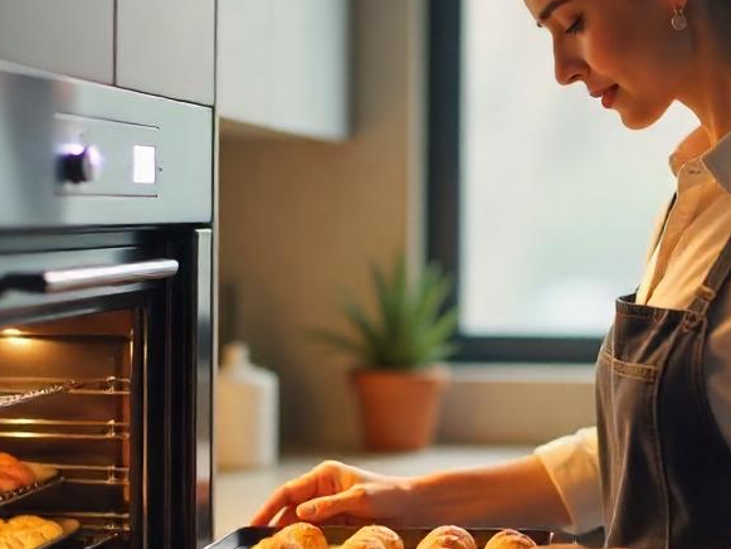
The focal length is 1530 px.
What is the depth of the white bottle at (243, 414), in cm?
273.8
